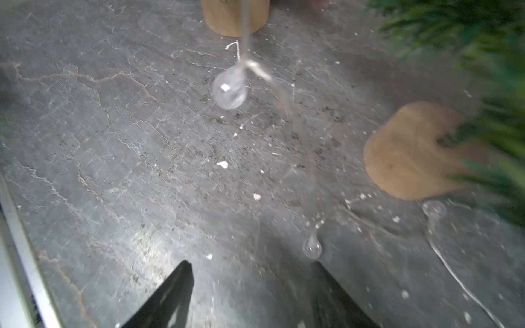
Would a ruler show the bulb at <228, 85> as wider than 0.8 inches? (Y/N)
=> Y
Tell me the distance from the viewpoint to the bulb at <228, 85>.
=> Approx. 250 millimeters
